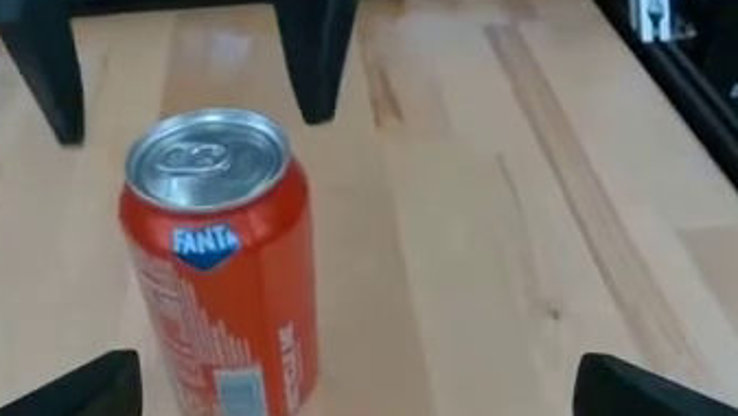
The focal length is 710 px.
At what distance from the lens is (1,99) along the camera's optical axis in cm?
48.3

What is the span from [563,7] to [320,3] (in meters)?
0.397

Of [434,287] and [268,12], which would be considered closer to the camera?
[434,287]

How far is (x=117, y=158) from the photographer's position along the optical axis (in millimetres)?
432

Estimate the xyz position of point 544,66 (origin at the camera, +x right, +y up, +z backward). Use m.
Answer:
(0.118, 0.096, -0.518)

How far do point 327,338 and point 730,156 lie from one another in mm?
269

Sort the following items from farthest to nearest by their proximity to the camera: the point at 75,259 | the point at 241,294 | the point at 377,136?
the point at 377,136, the point at 75,259, the point at 241,294

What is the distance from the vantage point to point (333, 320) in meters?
0.338

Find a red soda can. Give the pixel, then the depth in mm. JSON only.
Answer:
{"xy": [217, 270], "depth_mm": 221}

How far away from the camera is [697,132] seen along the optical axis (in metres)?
0.477

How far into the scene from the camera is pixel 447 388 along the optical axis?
1.020 ft

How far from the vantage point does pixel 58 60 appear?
0.569 feet

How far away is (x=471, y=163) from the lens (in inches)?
17.11

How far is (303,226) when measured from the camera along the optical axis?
238mm

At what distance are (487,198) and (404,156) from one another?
5.8cm

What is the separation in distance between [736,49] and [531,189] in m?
0.416

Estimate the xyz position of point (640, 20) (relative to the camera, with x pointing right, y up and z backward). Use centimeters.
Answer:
(18.9, 13.1, -54.3)

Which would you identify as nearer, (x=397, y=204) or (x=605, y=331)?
(x=605, y=331)
